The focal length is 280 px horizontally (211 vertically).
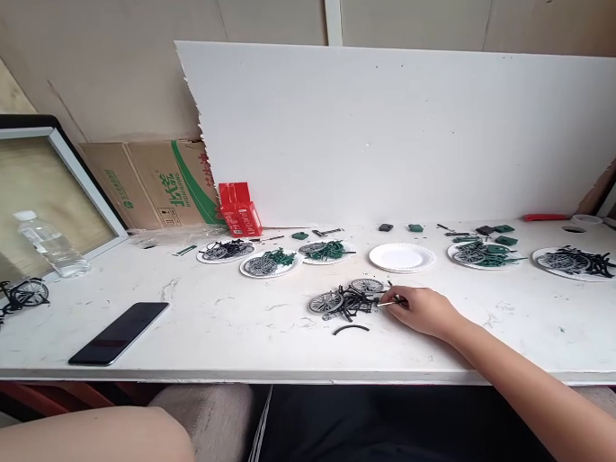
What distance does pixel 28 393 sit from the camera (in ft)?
2.17

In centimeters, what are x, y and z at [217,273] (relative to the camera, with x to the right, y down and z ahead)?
(-21.4, 13.7, 69.1)

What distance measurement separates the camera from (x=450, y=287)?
20.39 inches

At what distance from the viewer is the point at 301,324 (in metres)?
0.48

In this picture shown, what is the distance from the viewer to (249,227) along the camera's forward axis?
2.859 ft

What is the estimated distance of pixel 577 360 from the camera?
342mm

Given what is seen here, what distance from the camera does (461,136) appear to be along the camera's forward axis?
67.8 centimetres

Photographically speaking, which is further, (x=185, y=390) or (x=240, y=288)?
(x=240, y=288)

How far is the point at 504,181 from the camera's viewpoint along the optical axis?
2.452 ft

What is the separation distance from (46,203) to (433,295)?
3.416 feet

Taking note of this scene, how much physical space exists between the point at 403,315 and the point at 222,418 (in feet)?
1.16

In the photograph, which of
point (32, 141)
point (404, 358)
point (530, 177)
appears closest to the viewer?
point (404, 358)

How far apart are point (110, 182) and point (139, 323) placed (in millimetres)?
662

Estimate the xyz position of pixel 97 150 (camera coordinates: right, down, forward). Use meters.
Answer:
(-0.601, -0.305, 0.894)

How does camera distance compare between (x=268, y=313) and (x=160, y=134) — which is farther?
(x=160, y=134)

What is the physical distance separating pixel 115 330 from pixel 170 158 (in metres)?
0.60

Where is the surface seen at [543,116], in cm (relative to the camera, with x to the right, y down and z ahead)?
(54.2, -35.0, 62.8)

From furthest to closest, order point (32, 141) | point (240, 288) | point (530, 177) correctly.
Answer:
1. point (32, 141)
2. point (530, 177)
3. point (240, 288)

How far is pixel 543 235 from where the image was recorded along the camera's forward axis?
0.70m

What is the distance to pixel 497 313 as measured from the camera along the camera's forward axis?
1.447 ft

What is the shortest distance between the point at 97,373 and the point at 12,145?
0.78 m

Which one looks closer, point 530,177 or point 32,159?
point 530,177

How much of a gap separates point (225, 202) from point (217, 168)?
128mm
